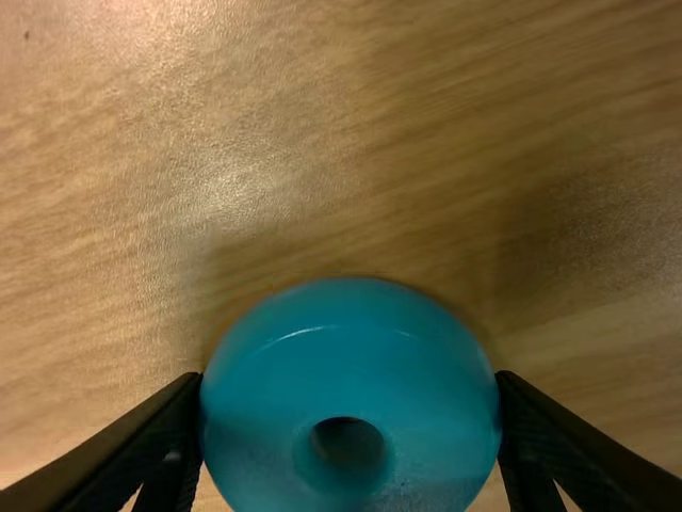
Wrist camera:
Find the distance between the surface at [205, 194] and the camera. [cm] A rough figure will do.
Close to 9 centimetres.
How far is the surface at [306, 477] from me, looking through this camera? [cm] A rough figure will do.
Approximately 8 centimetres.
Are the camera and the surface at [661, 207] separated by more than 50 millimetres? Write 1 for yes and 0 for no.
1
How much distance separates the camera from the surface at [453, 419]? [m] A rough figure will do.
0.08 metres or so.
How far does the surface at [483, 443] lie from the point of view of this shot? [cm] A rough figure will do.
I'd estimate 8 centimetres.
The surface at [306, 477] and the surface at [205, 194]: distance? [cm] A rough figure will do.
About 6 centimetres.
